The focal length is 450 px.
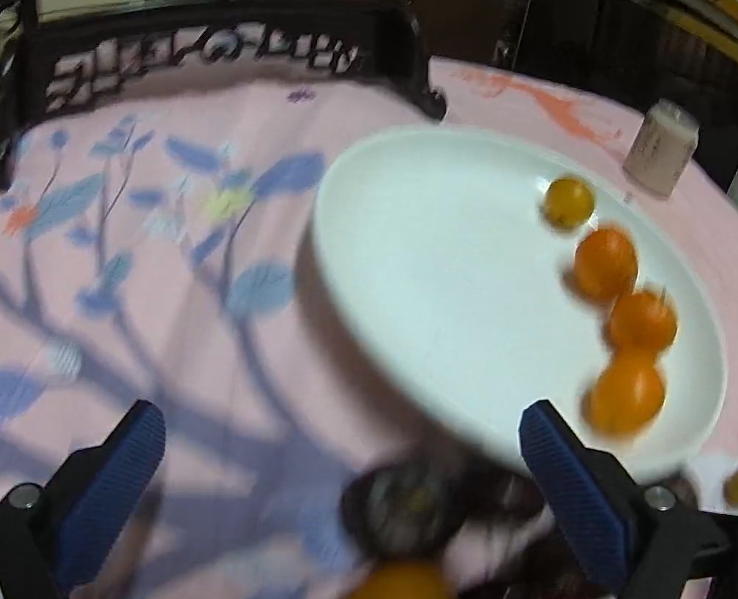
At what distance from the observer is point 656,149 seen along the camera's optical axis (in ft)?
1.221

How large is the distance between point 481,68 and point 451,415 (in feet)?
1.775

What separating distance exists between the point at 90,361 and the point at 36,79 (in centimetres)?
25.7

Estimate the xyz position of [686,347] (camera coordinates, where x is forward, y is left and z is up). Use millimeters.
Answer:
(226, -196, -32)

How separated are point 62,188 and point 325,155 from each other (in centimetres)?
18.3

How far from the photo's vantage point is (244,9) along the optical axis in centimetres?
30.1

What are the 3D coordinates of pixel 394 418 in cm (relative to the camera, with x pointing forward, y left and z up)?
(18.1, -1.1, -4.9)

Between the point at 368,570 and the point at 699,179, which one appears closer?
the point at 368,570

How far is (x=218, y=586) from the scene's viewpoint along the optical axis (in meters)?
0.121

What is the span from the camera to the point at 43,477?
0.422 feet

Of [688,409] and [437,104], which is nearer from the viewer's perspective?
[688,409]

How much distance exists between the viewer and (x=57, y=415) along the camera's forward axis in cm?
14.7

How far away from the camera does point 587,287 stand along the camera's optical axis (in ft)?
0.799

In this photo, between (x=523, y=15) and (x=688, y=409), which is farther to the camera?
(x=523, y=15)

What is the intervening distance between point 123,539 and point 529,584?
14.0 centimetres

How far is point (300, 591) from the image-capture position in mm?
127

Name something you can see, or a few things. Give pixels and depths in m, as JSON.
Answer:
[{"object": "small yellow fruit", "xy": [567, 202], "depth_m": 0.284}, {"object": "drink can", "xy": [660, 156], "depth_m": 0.372}, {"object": "black carved stand", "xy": [223, 54], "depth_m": 0.327}, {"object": "white plate", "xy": [435, 281], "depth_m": 0.235}]

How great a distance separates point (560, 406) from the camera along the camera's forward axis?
0.194m
